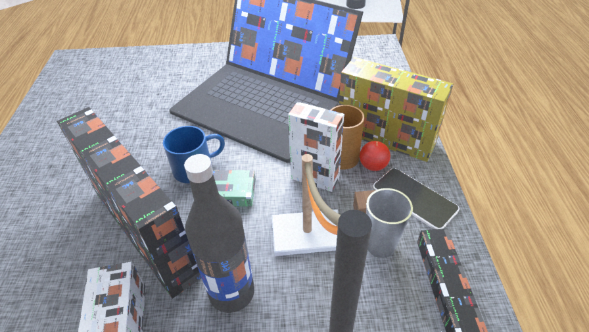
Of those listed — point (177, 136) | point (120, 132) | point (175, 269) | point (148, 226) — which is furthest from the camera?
point (120, 132)

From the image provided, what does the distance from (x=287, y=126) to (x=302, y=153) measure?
0.18m

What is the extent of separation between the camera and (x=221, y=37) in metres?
2.69

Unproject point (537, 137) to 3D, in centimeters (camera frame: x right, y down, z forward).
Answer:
(113.1, -13.3, 198.1)

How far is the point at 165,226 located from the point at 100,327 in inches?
6.53

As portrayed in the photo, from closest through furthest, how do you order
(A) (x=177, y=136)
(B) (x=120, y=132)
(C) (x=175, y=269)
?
(C) (x=175, y=269)
(A) (x=177, y=136)
(B) (x=120, y=132)

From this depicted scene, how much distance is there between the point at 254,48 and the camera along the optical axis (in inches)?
43.45

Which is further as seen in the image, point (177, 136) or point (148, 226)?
point (177, 136)

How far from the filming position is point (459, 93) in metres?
2.23

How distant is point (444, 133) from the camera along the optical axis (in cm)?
201.5

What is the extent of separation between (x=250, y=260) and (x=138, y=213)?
23.9 centimetres

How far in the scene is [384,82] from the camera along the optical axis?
83.0 centimetres

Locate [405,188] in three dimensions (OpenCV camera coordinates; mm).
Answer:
(219, 43, 840)

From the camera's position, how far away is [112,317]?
0.60 metres

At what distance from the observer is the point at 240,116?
100.2cm

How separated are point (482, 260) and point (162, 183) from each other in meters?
0.63

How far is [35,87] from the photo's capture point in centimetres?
112.2

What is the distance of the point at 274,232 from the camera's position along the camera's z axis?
0.77 metres

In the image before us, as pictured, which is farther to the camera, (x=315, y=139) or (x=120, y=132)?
(x=120, y=132)

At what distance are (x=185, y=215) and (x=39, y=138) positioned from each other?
445 mm

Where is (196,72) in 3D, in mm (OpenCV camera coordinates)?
(-265, -255, 1156)

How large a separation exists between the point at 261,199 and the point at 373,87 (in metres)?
0.31

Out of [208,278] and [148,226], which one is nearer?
[148,226]
